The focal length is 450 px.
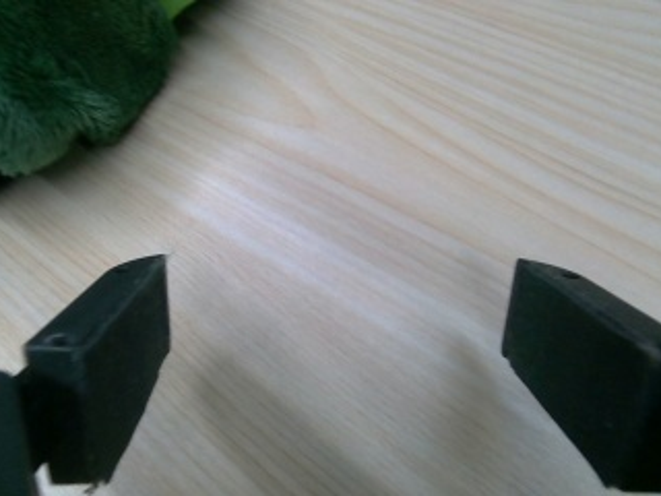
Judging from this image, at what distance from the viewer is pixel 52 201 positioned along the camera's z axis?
0.13 metres

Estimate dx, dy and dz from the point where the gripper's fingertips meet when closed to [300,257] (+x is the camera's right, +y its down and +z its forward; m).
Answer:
(-0.008, -0.004, 0.014)

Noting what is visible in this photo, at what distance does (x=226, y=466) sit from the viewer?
0.10m

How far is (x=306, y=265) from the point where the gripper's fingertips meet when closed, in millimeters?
14

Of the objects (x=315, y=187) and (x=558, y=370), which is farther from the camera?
(x=315, y=187)

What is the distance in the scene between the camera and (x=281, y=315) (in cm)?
11.8

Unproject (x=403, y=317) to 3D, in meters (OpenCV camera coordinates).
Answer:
(0.019, 0.018, 0.120)

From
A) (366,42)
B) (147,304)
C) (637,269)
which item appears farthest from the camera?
(366,42)

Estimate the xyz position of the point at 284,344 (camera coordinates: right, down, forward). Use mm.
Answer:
(-12, 25, 115)

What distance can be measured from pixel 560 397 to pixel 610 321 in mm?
18

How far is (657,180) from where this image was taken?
0.474ft

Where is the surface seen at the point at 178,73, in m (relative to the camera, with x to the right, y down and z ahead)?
(-0.056, -0.064, 0.160)

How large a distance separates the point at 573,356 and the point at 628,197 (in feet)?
0.28

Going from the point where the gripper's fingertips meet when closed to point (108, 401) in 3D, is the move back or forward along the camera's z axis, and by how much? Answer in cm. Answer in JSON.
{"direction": "back", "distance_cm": 5.0}

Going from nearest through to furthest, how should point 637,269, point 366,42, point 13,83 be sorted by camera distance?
1. point 13,83
2. point 637,269
3. point 366,42

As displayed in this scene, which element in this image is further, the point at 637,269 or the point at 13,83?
the point at 637,269

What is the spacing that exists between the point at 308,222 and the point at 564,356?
74 mm

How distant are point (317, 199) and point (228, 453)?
7.4 centimetres

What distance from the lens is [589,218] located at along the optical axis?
5.40 inches

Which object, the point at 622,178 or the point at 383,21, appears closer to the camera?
the point at 622,178

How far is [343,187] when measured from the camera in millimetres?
139

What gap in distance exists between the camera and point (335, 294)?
0.400 ft

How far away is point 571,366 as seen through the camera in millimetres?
80

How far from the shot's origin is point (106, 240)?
0.13 metres

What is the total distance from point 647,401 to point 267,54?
0.502ft

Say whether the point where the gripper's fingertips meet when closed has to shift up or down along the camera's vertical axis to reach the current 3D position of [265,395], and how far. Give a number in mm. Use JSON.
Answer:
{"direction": "down", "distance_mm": 30}

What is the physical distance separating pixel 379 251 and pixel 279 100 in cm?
6.6
